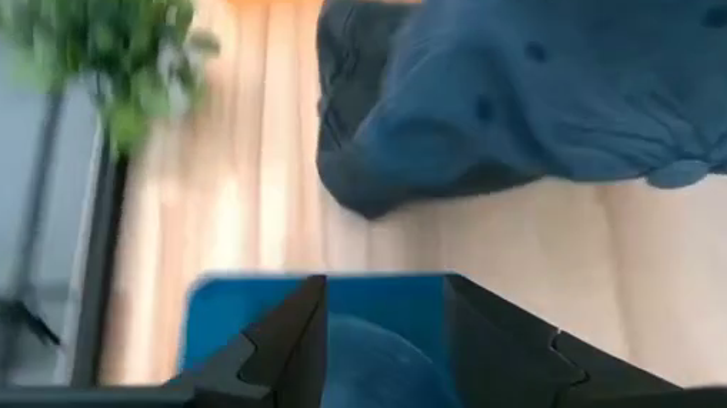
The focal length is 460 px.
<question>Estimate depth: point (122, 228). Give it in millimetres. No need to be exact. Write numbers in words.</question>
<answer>three hundred ninety-two millimetres</answer>
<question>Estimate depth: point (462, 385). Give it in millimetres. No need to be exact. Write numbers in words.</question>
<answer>ninety-two millimetres</answer>
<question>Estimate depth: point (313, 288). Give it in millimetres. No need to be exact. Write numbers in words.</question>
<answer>ninety-six millimetres</answer>
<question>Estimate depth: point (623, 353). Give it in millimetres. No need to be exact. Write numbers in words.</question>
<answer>two hundred ninety-four millimetres</answer>
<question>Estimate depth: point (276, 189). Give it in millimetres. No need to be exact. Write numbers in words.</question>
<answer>three hundred seventy-five millimetres</answer>
